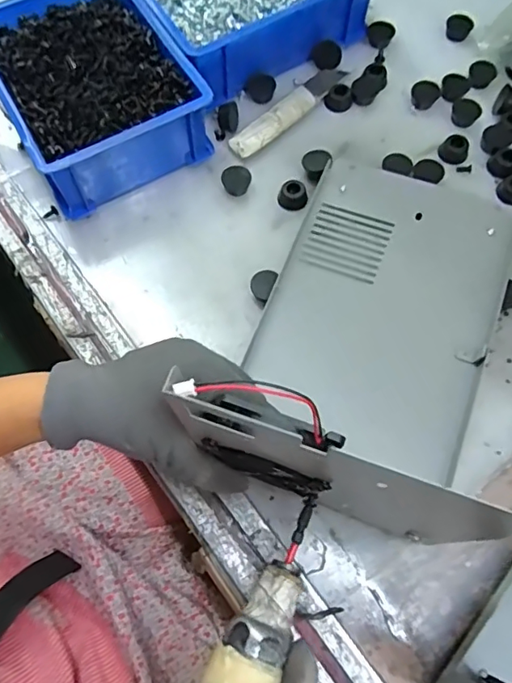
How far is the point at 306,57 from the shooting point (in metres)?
0.511

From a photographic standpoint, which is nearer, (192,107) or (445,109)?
(192,107)

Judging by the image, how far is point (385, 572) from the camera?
0.332 meters

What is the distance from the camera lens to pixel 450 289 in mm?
390

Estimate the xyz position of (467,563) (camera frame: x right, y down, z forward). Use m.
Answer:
(0.135, 0.143, 0.334)

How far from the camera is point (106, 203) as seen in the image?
448mm

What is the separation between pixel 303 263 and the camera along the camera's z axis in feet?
1.352

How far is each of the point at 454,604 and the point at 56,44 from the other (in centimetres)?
51.6

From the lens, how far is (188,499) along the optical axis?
35.0 centimetres

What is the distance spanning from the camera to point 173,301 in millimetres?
412

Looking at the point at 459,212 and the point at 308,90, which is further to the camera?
the point at 308,90

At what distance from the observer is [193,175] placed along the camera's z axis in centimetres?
46.0

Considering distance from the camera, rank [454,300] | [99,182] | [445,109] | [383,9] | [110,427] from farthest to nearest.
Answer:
[383,9] > [445,109] > [99,182] > [454,300] > [110,427]

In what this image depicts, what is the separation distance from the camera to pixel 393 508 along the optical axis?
13.52 inches

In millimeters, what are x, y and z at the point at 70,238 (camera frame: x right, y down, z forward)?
(-156, -86, 439)

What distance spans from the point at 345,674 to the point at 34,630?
8.43 inches

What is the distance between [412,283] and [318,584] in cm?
22.3

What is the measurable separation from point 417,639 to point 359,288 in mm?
240

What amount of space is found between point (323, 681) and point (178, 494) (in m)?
0.144

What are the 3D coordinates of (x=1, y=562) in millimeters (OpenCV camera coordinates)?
(-197, 171, 386)

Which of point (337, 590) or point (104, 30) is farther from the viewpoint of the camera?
point (104, 30)

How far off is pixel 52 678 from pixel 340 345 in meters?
0.306

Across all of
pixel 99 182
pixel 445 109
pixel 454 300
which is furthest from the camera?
pixel 445 109
